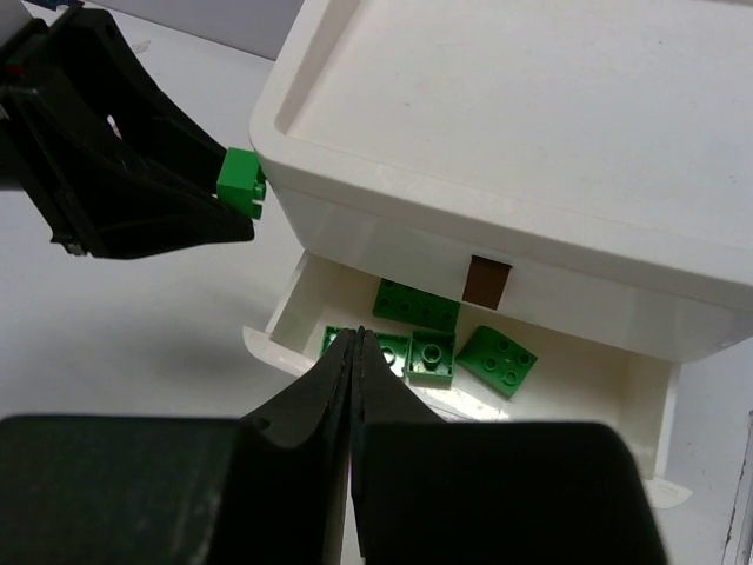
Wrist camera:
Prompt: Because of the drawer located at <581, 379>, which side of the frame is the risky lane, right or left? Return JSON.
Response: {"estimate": "right"}

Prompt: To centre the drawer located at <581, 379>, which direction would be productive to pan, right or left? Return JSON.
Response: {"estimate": "right"}

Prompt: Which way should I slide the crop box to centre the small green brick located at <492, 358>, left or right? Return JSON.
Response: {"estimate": "right"}

